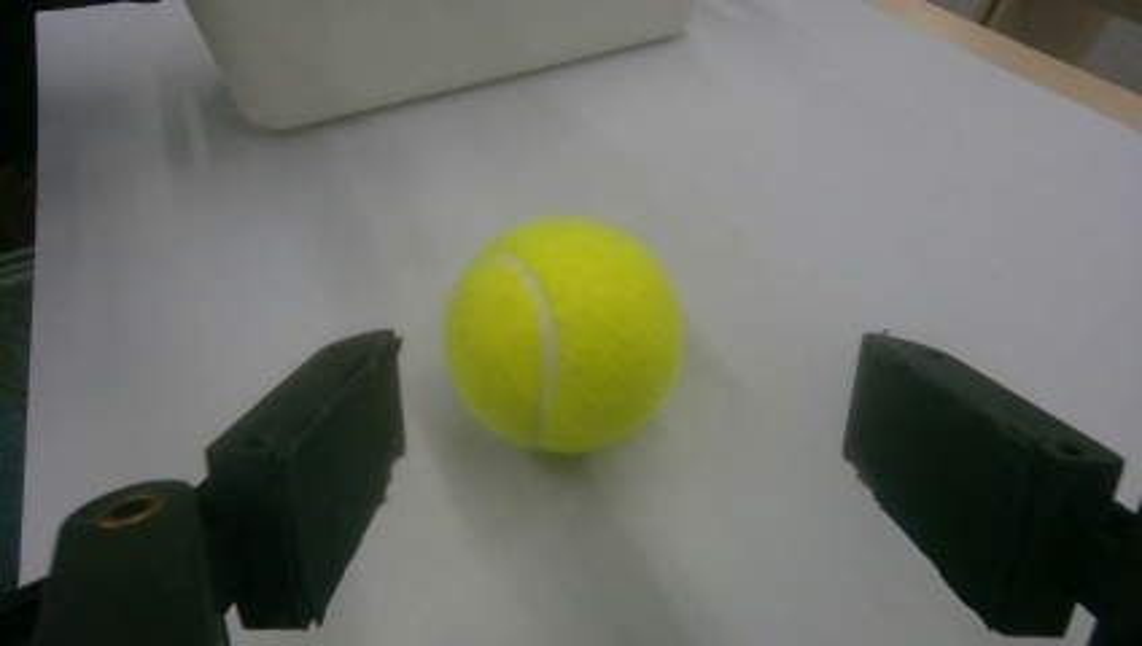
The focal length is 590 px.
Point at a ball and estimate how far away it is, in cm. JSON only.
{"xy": [564, 335], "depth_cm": 13.9}
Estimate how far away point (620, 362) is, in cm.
14.3
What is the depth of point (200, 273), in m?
0.227
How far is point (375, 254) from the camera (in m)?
0.236
